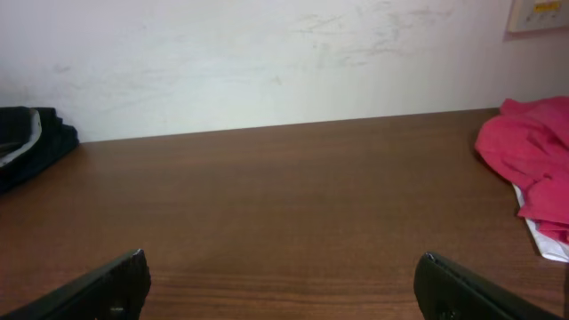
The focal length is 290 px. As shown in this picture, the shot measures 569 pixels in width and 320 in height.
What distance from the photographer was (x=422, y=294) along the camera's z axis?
9.1cm

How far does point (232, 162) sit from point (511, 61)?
54.5 centimetres

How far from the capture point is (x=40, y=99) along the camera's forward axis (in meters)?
0.652

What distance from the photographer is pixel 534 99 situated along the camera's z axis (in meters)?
0.558

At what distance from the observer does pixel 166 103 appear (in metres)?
0.631

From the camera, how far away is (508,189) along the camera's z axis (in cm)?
36.1

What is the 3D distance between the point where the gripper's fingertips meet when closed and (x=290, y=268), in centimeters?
22.2

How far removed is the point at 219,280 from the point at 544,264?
314 mm

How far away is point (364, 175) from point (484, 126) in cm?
21.7

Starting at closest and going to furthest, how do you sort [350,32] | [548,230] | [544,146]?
[548,230]
[544,146]
[350,32]

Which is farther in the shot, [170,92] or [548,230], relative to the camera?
[170,92]

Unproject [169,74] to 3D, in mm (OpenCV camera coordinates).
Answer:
(-234, -176, 597)

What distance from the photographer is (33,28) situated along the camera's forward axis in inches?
22.55

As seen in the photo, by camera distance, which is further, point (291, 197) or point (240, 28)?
point (240, 28)

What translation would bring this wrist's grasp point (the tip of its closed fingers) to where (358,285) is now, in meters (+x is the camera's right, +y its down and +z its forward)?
(0.074, 0.086, 0.179)

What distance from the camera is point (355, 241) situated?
1.059 feet

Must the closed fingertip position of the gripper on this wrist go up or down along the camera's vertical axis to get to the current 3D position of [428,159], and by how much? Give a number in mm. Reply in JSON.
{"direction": "up", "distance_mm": 34}

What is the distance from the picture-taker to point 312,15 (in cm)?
52.0

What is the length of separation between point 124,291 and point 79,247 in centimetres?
37.3

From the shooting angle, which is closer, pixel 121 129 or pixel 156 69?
pixel 156 69

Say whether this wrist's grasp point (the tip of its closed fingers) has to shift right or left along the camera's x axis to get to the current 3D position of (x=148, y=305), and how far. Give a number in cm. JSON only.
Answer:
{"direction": "left", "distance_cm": 13.2}

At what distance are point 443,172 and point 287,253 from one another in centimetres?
25.6

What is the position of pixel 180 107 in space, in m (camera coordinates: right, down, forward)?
(-0.221, -0.114, 0.632)

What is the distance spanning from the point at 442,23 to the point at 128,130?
687mm

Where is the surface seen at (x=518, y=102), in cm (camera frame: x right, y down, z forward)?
(42.9, -10.2, 51.7)

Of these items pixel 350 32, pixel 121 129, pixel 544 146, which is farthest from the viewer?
pixel 121 129

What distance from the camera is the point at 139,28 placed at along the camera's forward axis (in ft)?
1.820
